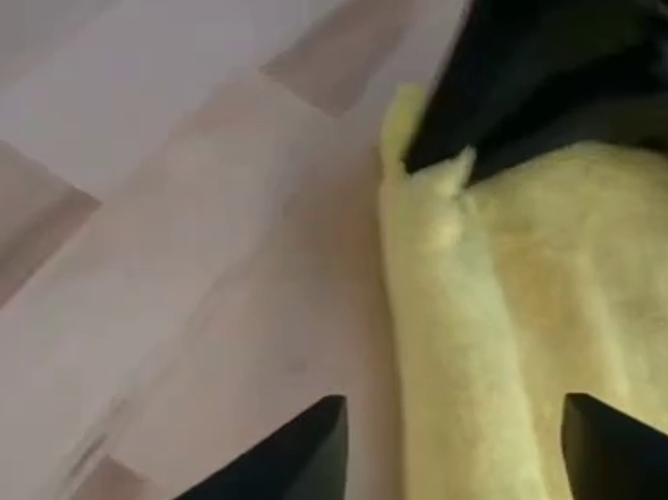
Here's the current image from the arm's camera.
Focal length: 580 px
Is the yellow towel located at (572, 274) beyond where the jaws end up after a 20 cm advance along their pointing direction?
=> no
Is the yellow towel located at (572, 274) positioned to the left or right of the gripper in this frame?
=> right
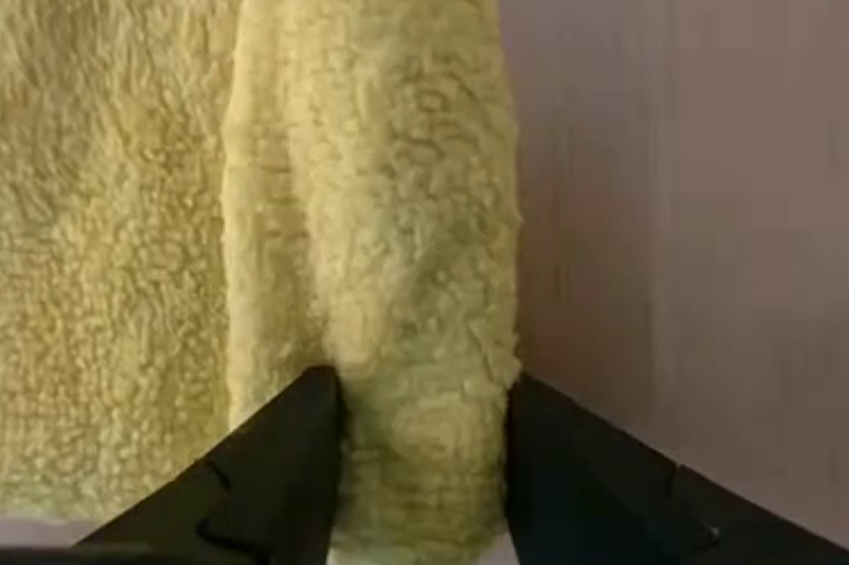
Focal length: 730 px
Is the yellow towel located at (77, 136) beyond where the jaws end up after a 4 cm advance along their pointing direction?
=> no
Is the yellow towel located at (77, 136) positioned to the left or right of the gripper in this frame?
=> left
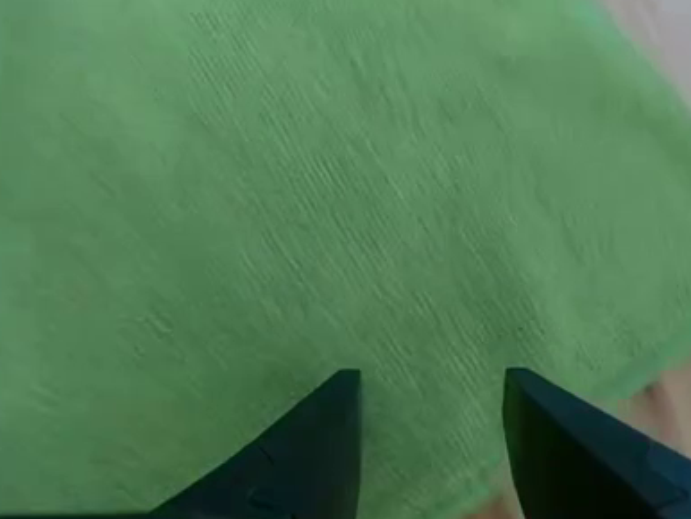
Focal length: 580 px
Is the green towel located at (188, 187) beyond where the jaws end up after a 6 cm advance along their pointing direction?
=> no
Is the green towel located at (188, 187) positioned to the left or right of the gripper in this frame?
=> left
